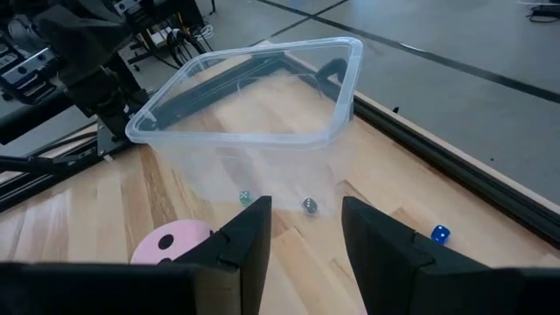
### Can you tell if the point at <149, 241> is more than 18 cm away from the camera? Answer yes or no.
yes

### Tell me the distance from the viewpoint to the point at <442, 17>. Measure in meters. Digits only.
2.339

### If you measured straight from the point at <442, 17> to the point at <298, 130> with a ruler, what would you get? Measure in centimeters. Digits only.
254.0

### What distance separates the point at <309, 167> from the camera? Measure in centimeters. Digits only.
28.1

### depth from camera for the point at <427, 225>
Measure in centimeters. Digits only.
31.2

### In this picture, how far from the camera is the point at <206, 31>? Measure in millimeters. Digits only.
3506

